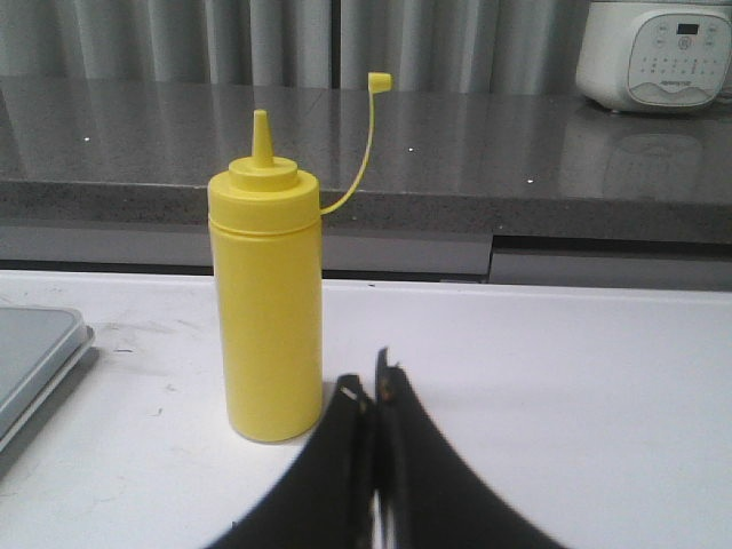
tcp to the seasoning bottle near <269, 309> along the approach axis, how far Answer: 186 millimetres
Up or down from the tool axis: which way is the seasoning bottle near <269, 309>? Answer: down
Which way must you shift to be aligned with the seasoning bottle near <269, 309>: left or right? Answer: left
